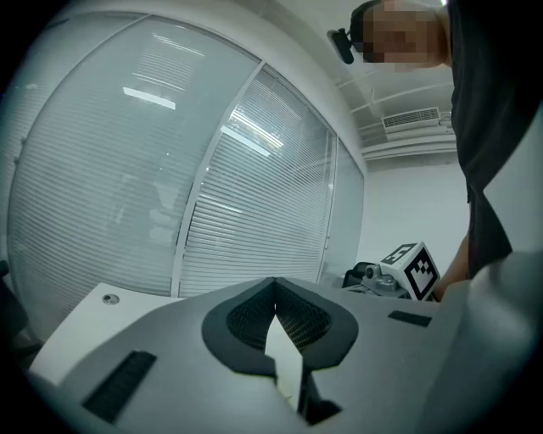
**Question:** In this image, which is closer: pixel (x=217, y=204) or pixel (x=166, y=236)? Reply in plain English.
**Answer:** Of pixel (x=217, y=204) and pixel (x=166, y=236), the lower depth value goes to pixel (x=166, y=236).

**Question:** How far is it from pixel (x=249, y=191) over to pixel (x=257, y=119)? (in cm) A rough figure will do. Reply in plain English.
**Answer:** The distance separating pixel (x=249, y=191) and pixel (x=257, y=119) is roughly 43 centimetres.

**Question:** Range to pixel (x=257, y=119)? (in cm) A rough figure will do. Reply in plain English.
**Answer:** The z-distance from the camera to pixel (x=257, y=119) is 64 centimetres.

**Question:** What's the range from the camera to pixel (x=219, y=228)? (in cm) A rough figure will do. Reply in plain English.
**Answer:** The camera's distance to pixel (x=219, y=228) comes out to 56 centimetres.

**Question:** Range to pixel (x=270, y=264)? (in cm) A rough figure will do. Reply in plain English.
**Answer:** Pixel (x=270, y=264) lies at roughly 72 centimetres from the camera.

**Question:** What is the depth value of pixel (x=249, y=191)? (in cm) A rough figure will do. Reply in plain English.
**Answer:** Pixel (x=249, y=191) lies at roughly 64 centimetres from the camera.

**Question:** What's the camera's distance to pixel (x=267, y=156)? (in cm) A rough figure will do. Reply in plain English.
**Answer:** Seen from the camera, pixel (x=267, y=156) lies at a depth of 69 centimetres.

